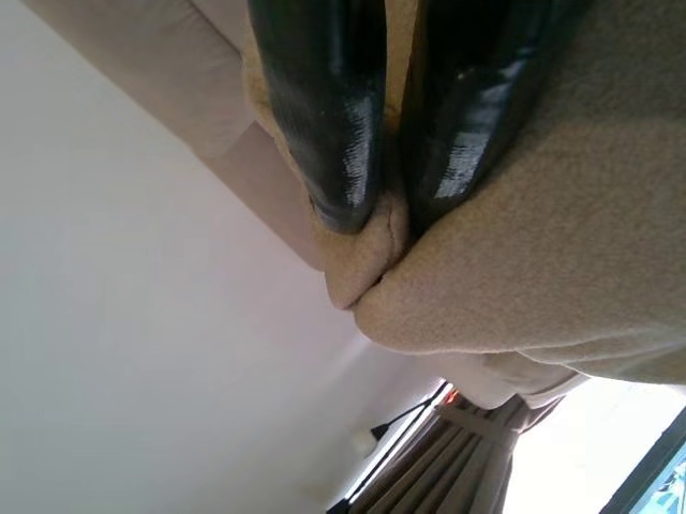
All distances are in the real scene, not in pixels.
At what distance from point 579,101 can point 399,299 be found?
49mm

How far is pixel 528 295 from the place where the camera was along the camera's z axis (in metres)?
0.08

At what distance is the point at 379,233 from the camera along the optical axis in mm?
86

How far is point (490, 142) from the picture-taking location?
6.4cm

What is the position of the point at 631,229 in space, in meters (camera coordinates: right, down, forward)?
(0.049, -0.004, 0.074)

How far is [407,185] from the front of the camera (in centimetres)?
8.0

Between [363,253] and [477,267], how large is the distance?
2.3 cm

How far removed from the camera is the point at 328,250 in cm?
10.0

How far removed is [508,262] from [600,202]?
0.02 m

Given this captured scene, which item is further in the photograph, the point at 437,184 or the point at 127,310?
the point at 127,310

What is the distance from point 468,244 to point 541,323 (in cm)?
2.4

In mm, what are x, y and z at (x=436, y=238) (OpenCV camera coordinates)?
(18, -3, 82)

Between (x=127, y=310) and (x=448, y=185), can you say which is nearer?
(x=448, y=185)

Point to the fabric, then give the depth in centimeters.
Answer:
(370,257), 9.0 centimeters

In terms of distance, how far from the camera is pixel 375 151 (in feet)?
0.22

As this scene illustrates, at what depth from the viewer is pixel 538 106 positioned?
67mm

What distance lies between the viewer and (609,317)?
0.08 metres
